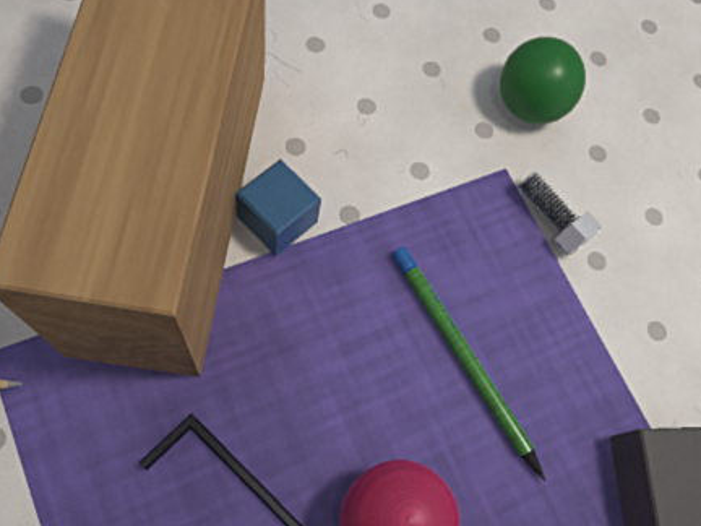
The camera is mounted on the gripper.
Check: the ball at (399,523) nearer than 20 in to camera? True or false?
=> True
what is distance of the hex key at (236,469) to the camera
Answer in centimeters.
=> 24.9 cm
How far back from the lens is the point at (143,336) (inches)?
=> 8.5 in
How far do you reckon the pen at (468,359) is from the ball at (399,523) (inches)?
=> 3.2 in
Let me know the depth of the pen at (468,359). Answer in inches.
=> 10.8 in
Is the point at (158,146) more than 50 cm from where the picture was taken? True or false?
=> False
